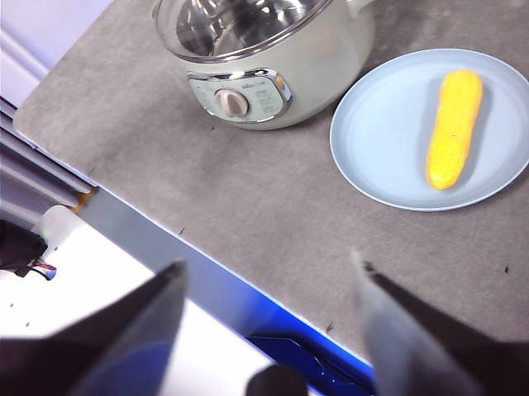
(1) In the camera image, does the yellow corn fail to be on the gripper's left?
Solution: Yes
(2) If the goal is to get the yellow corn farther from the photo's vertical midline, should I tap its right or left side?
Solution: Left
